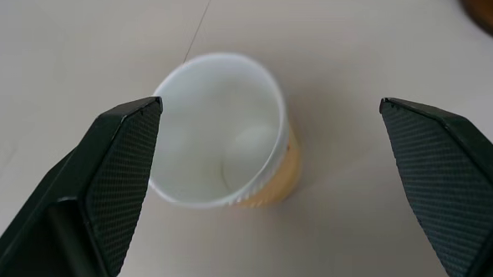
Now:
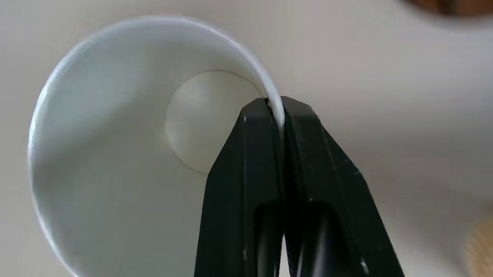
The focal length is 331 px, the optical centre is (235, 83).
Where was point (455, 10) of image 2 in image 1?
out of view
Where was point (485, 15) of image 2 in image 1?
out of view
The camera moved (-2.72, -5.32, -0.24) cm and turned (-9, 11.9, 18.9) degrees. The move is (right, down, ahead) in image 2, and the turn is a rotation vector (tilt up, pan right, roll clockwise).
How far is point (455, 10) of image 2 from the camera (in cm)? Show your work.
Same point in image 1: out of view, so can't triangulate
Depth ≈ 20.9 cm
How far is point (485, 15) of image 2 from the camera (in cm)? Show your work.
Same point in image 1: out of view, so can't triangulate
Depth ≈ 20.5 cm
